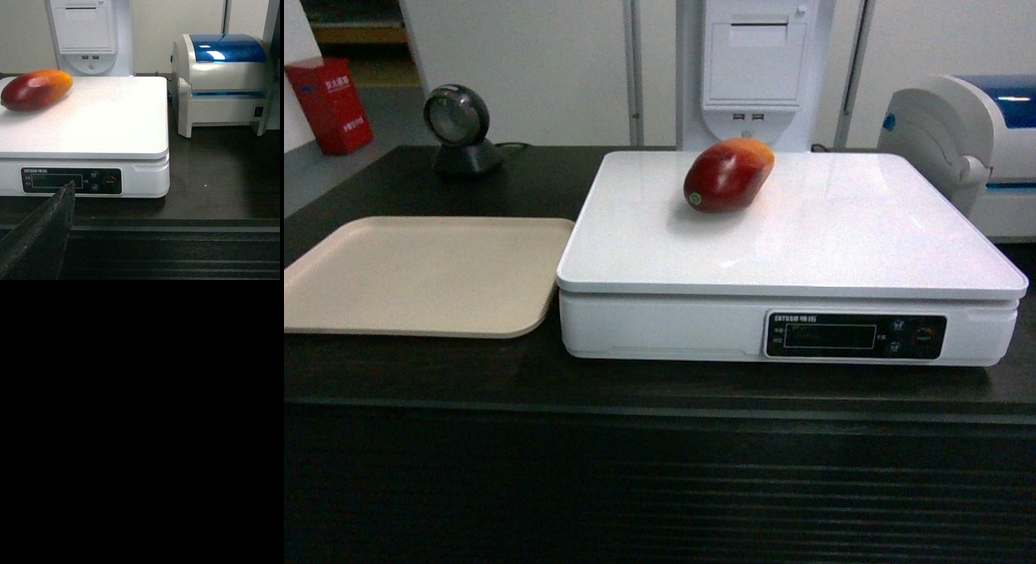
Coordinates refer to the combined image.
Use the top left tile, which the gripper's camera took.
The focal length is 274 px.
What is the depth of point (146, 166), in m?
0.35
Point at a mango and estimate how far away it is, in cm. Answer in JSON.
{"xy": [35, 89], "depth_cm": 41.3}
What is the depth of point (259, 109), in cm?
50.7
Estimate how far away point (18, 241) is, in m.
0.07
